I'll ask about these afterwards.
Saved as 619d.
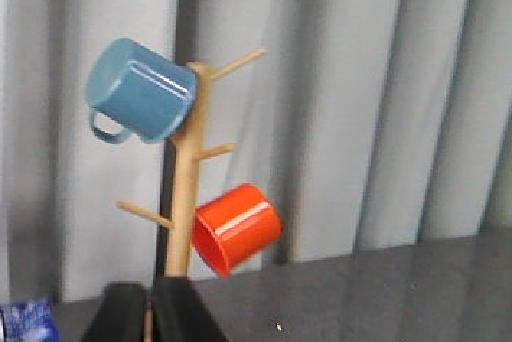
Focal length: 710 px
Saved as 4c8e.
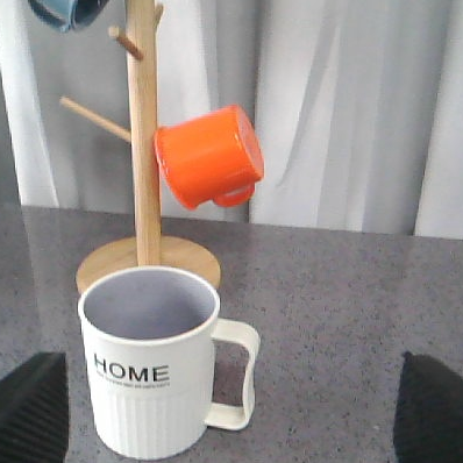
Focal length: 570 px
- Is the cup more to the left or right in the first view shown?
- left
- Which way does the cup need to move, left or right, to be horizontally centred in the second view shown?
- right
